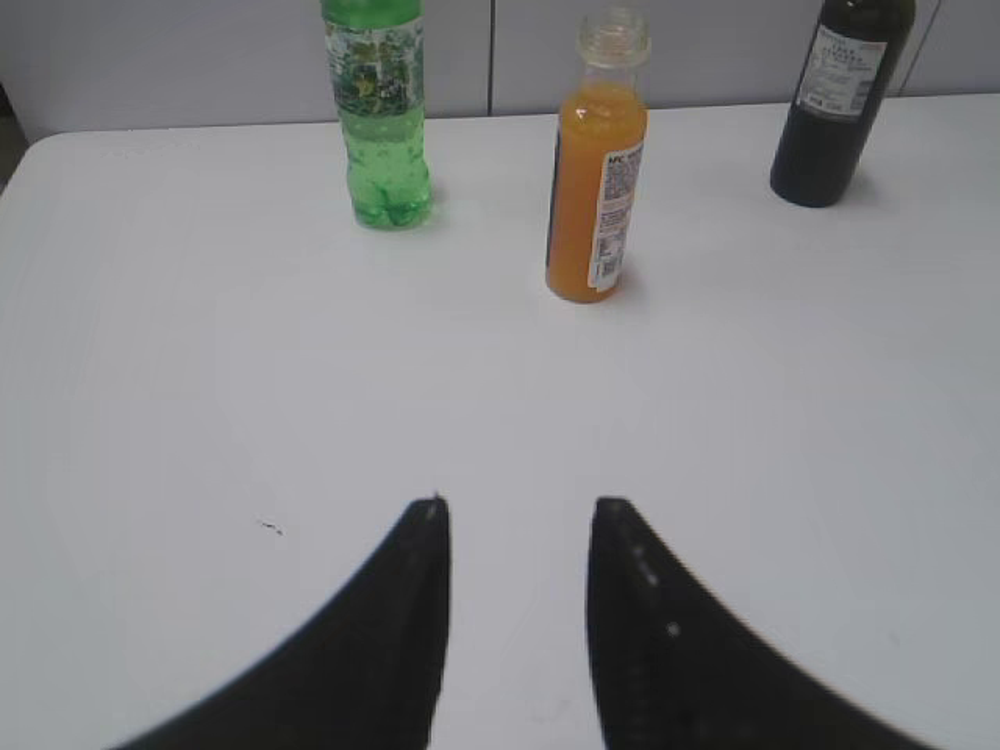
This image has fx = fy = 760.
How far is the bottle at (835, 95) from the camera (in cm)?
52.5
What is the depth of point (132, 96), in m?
0.632
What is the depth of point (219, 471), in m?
0.415
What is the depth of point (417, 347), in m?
0.490
